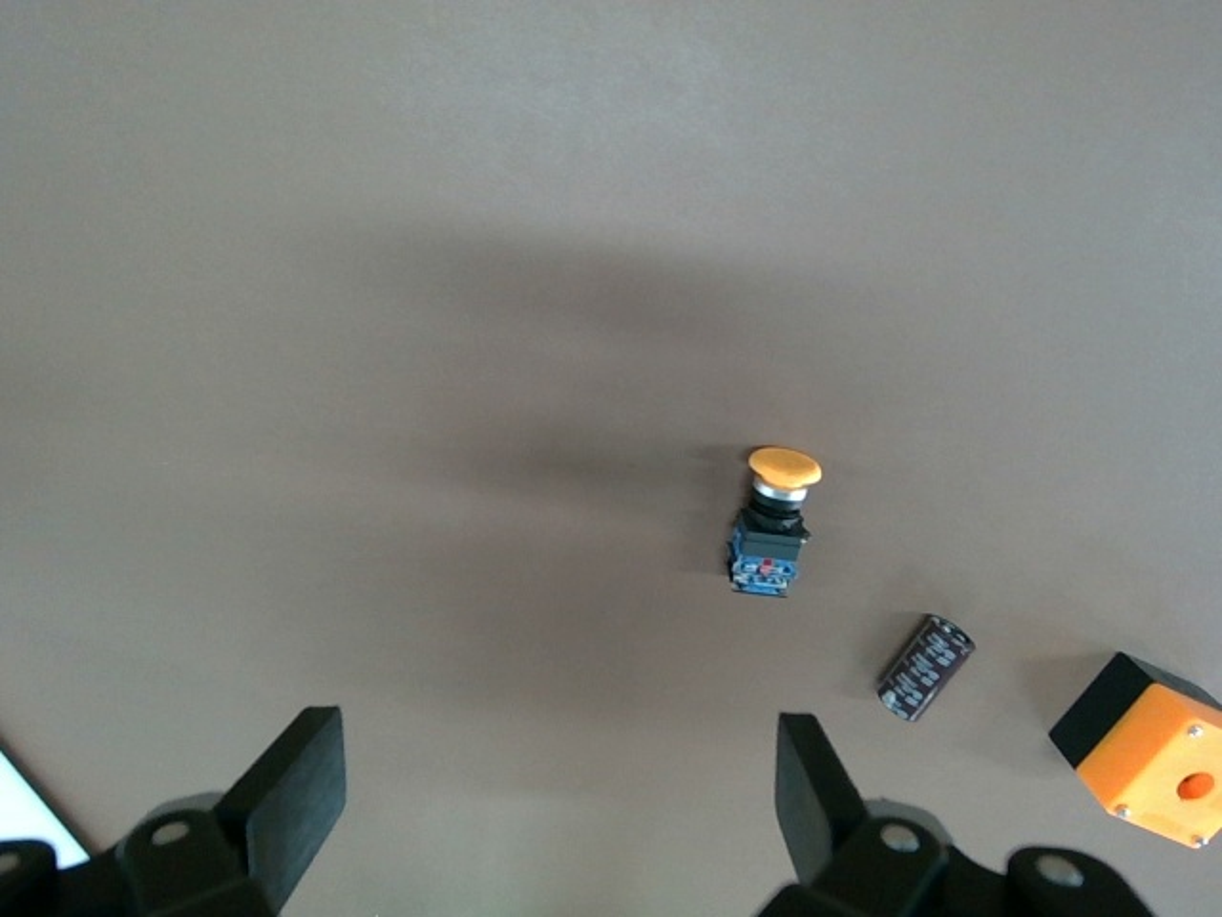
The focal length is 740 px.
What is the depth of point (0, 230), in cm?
36.6
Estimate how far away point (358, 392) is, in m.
0.398
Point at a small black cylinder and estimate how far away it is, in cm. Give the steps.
Location: (927, 665)
Edges: (888, 709), (954, 626)
Span in the image = sqrt((954 - 888)^2 + (709 - 626)^2) = 106 px
Physical span: about 6.5 cm
Distance from the camera = focal length * physical span / span in the image = 740 * 6.5 / 106 = 45.4 cm
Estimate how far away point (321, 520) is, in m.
0.426
